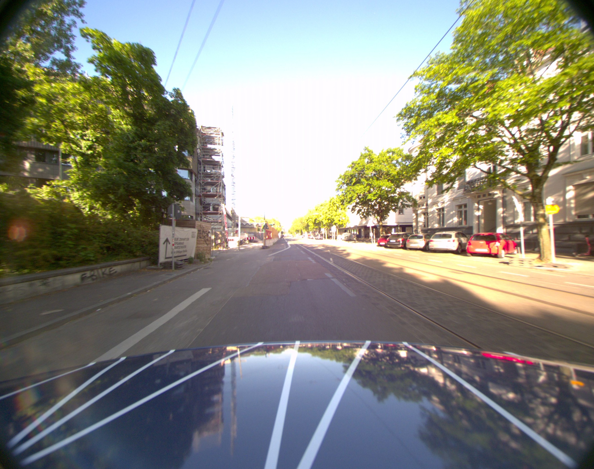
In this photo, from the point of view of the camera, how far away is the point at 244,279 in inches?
320

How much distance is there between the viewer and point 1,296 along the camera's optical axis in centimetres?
468

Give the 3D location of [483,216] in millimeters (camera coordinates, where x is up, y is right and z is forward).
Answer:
(1837, 16421, 18470)

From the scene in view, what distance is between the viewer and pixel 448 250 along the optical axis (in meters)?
14.9

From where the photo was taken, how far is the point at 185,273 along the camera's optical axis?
31.1 ft

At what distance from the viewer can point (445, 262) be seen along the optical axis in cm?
1239

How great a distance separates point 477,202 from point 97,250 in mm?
25661

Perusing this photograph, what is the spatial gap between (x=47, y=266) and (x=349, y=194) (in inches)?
964

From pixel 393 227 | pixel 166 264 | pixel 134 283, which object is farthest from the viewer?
pixel 393 227

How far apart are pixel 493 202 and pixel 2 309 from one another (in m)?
28.2

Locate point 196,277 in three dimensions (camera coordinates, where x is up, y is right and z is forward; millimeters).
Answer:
(-1719, -4336, 8906)

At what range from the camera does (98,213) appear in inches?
389

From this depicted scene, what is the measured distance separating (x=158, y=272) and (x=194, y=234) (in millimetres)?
3633

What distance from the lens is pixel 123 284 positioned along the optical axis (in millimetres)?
7230

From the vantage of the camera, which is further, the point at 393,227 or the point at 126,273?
the point at 393,227

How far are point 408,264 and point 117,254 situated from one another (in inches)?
543

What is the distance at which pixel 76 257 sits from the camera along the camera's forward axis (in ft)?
22.5

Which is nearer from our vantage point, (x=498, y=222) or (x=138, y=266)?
(x=138, y=266)

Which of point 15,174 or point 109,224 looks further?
point 109,224

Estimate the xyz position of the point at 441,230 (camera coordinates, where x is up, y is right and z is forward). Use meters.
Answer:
(0.70, 15.87, 23.08)

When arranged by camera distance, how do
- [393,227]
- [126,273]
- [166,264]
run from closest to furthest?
1. [126,273]
2. [166,264]
3. [393,227]

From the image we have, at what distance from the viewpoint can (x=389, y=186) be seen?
69.2 feet

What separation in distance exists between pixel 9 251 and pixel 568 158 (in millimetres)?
25991
